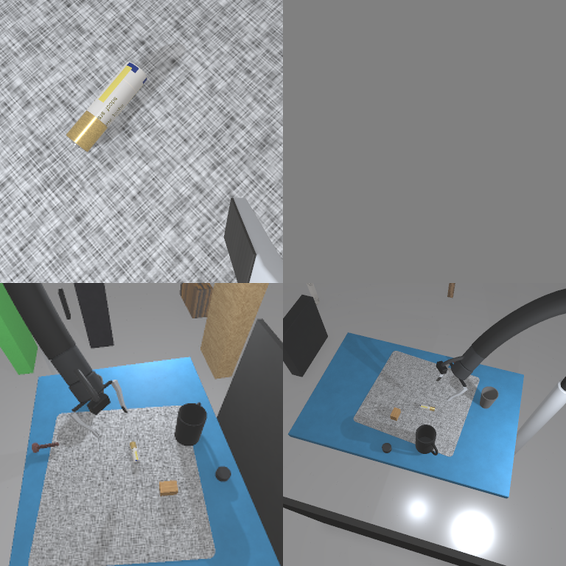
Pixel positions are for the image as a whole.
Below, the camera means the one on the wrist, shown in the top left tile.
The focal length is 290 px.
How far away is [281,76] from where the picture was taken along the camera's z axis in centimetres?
20.5

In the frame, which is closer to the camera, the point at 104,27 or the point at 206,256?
the point at 206,256

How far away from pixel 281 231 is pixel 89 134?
138 mm

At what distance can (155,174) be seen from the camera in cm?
19.5

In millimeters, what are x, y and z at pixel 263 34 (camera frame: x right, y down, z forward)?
(89, -78, 212)

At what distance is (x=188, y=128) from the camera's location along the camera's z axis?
7.89 inches

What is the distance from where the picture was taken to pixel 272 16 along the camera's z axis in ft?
0.703

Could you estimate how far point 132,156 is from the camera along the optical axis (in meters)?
0.198

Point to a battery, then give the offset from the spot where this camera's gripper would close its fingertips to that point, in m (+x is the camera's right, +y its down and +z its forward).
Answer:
(107,106), offset (0.000, -0.047, 0.089)

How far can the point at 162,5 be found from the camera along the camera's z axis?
21.9 centimetres

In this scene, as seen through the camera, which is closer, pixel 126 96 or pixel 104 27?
pixel 126 96

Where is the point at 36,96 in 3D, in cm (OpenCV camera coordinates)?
(-7.6, -3.3, 20.8)

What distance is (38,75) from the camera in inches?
8.31

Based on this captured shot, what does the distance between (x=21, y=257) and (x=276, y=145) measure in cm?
18.5

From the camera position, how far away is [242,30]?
0.698 ft

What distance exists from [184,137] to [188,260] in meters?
0.080

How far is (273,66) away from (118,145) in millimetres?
124
